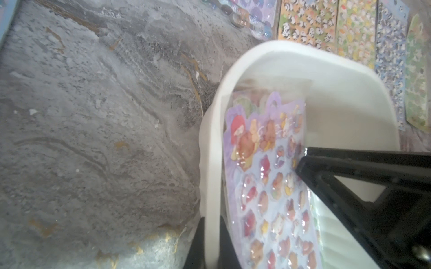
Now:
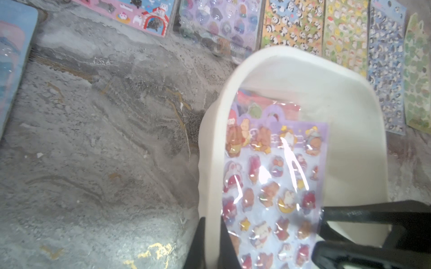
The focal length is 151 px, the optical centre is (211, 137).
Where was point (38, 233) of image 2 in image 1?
[27, 204]
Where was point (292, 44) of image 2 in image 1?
[308, 27]
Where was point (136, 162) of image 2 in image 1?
[146, 131]
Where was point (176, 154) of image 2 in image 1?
[190, 127]
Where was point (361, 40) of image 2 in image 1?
[370, 33]
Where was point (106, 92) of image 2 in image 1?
[115, 49]
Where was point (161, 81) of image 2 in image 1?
[176, 46]
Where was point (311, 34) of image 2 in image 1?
[325, 19]
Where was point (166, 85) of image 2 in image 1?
[182, 50]
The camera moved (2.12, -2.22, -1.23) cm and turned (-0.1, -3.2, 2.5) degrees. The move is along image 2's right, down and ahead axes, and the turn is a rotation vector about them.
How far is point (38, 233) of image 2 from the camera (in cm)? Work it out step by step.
In image 1: (27, 204)
Lens distortion: small, but non-square pixels can throw off triangulation
Estimated depth ≈ 10.7 cm
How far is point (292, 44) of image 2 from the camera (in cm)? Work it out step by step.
In image 1: (308, 27)
Lens distortion: small, but non-square pixels can throw off triangulation
Estimated depth ≈ 19.1 cm
